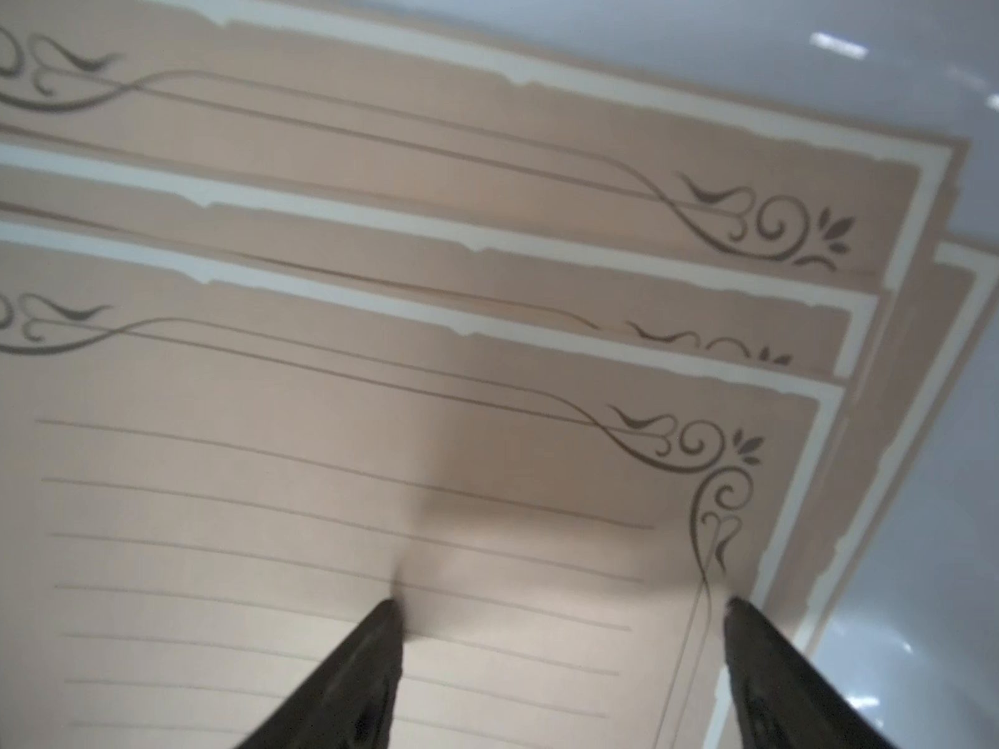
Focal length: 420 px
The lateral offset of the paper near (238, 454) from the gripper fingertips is 0.066 metres left.
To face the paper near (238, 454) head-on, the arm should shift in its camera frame up.
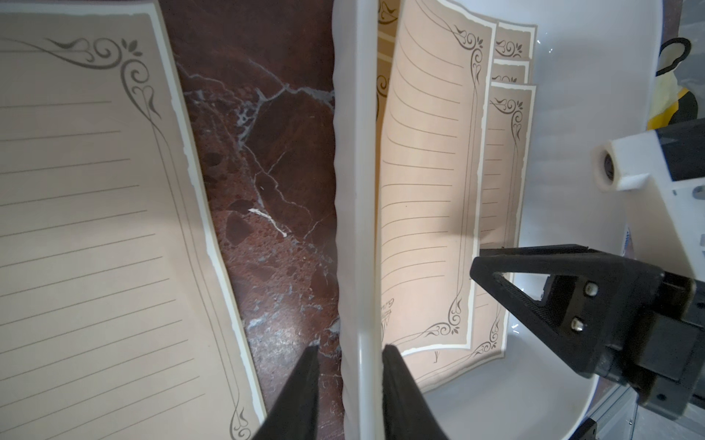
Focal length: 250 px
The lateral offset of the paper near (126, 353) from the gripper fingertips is 0.119 metres left.
